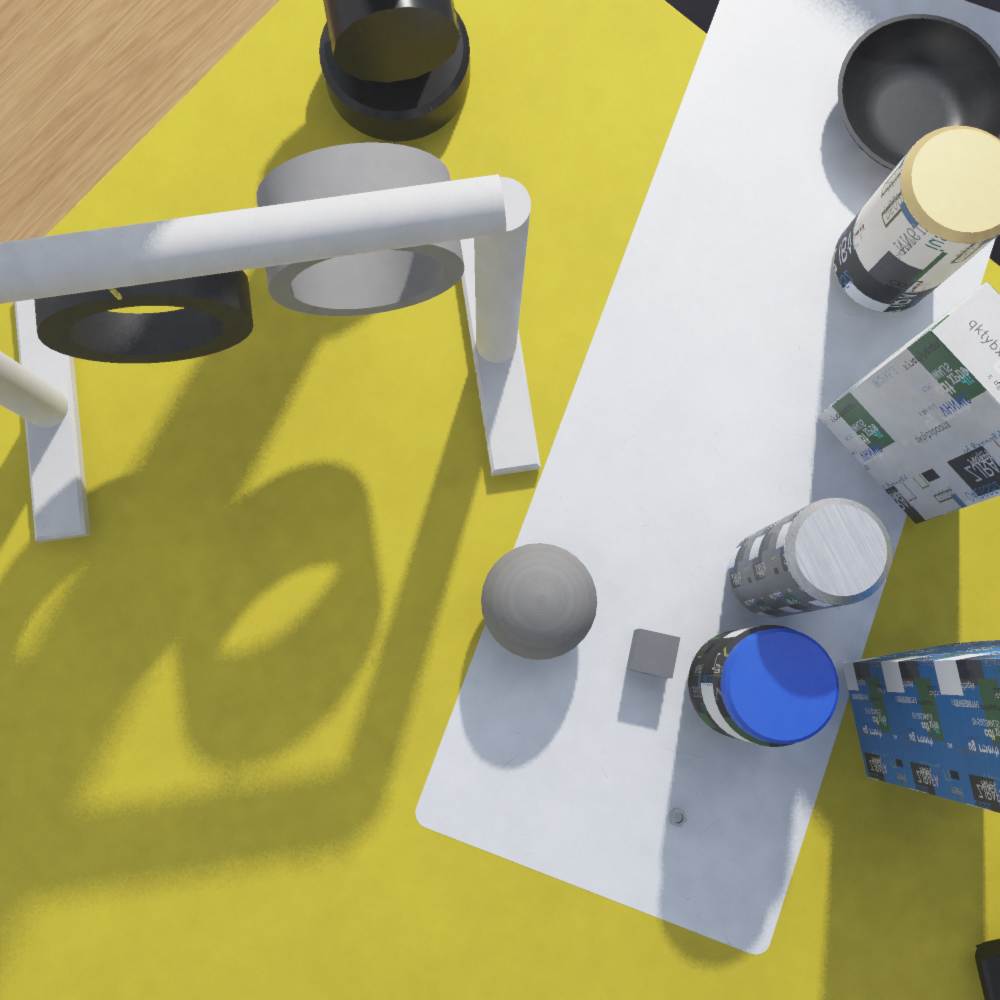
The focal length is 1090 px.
the can at (923, 220) depth (inches) ... 22.7
nearer of the bowl at (917, 84) and point (885, 758) ... point (885, 758)
the jar at (764, 685) depth (from camera) (inches) ... 22.0
depth reading for point (880, 770) (inches) ... 24.5
dist the jar at (764, 685) to the can at (923, 220) (inches) ... 10.2
depth reading for point (881, 344) (inches) ... 27.1
